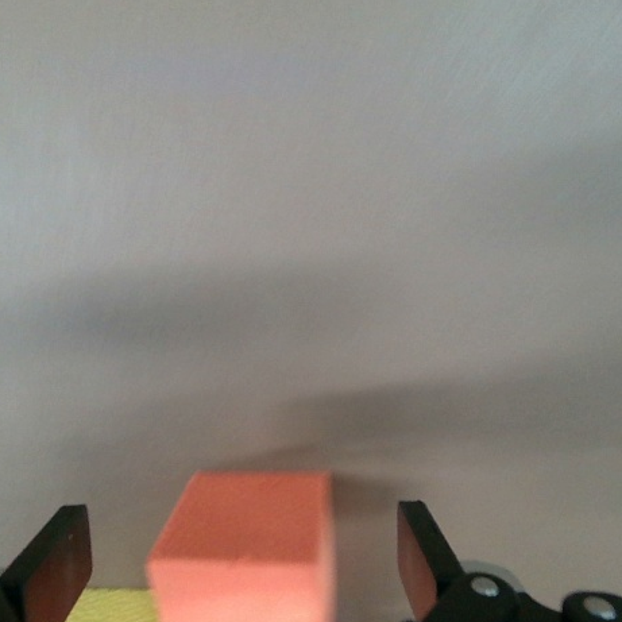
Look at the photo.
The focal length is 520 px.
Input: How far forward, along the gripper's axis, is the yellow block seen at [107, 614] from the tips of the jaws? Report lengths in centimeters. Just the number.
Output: 7.2
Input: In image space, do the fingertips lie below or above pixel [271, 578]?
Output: above
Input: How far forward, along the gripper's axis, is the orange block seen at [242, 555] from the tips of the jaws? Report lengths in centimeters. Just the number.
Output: 0.8
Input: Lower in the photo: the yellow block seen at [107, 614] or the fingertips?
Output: the yellow block seen at [107, 614]
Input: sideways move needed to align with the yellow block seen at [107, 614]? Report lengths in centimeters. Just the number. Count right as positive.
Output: -7.0
